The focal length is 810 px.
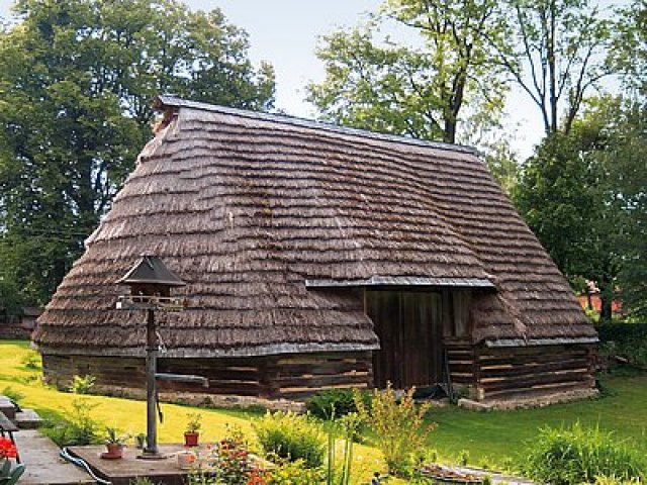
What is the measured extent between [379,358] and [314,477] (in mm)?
9833

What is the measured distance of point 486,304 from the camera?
17.2 meters

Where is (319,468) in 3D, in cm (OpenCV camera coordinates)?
(-3, 202, 725)

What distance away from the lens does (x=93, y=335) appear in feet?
48.2

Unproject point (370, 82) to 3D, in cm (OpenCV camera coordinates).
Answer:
(191, -650, 3281)

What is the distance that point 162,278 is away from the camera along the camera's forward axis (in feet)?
24.6

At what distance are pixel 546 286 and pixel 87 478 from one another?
14431 millimetres

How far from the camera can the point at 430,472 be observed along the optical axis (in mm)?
8250

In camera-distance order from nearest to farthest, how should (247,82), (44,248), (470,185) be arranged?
(470,185) < (44,248) < (247,82)

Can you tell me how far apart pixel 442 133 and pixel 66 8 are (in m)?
15.2

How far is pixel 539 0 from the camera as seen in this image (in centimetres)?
3139

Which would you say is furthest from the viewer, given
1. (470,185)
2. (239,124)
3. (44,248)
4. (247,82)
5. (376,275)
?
(247,82)

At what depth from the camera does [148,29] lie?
3148cm

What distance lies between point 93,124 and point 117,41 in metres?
4.12

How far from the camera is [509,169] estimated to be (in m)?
46.3

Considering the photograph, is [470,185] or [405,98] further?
[405,98]

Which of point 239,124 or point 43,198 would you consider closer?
point 239,124

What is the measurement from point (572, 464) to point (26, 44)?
2728 centimetres

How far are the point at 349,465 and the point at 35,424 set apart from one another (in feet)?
13.6

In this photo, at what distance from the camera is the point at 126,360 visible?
14.8 m

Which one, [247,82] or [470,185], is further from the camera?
[247,82]

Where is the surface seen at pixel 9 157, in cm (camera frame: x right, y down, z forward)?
(-1122, -305, 2894)

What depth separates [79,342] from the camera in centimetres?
1493
